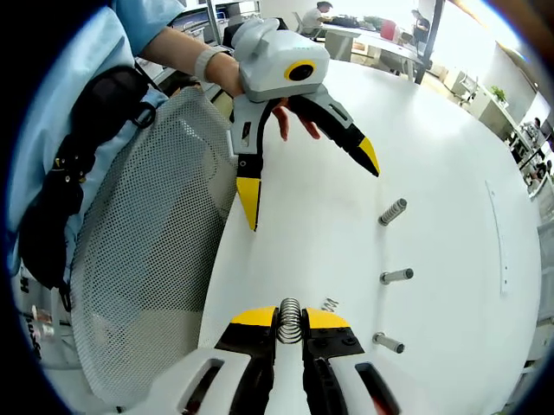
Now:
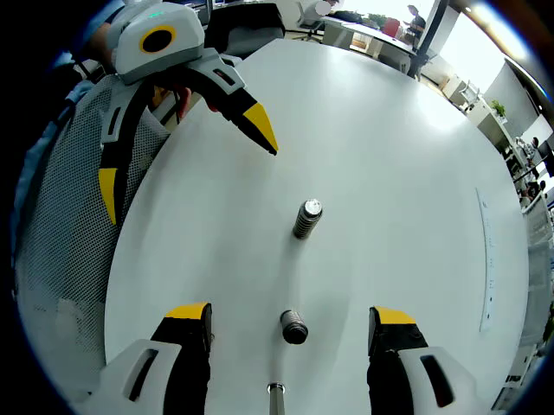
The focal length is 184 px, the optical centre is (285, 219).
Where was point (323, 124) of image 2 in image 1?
[376, 141]
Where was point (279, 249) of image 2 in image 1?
[371, 233]
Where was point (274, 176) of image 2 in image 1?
[357, 183]
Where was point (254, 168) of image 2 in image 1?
[341, 177]
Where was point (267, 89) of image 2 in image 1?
hidden
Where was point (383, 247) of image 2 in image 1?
[429, 227]
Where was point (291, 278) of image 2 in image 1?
[382, 251]
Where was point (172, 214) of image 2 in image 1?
[284, 215]
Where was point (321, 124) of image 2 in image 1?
[374, 141]
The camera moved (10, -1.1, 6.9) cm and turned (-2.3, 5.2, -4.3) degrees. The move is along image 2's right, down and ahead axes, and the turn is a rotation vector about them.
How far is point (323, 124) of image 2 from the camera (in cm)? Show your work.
Same point in image 1: (376, 141)
Lens distortion: too large to triangulate
Estimated depth ≈ 22.9 cm
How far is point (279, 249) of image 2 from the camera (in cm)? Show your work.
Same point in image 1: (371, 233)
Lens distortion: too large to triangulate
Estimated depth ≈ 16.9 cm
